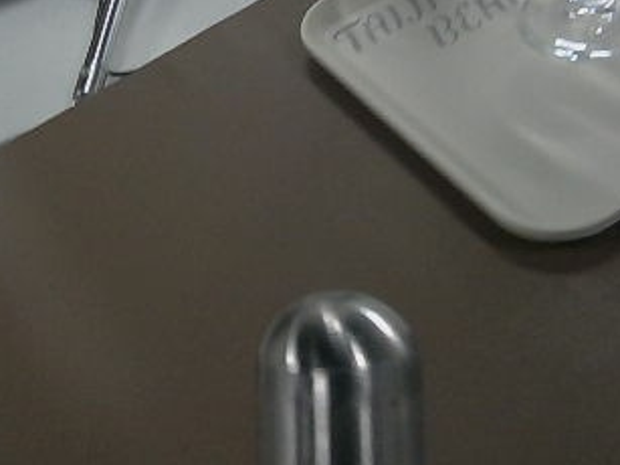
Seen from the camera, the spot at column 618, row 124 lies at a depth of 17.0 in.
Straight-line distance, the spot at column 507, row 158 to the spot at column 441, row 81: 2.6 in.
The depth of the spot at column 473, row 340 is 15.0 in.
The estimated depth of the spot at column 441, row 81 from the camera is 18.8 in.
The distance between the lens and the spot at column 507, row 158 is 17.1 in.
The range from the camera to the spot at column 3, row 375 is 16.6 in.
The distance of the spot at column 320, row 11 from the spot at column 473, row 340 is about 9.1 in.
